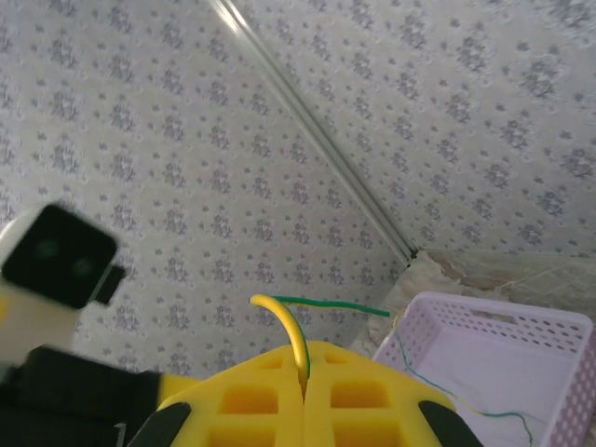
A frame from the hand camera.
Looking at this photo, what's the depth of the purple basket at (503, 325)? Roughly is fine. Around 505 mm
How far is it from the surface at (557, 102) over to the purple basket at (503, 325)? Roughly is fine. Around 300 mm
Would you say the surface at (405, 13) is behind the surface at (270, 153), depth-wise, from the camera's view? (Y/N) N
What distance is the surface at (323, 262) from the camera at? Roughly is fine. Around 809 mm
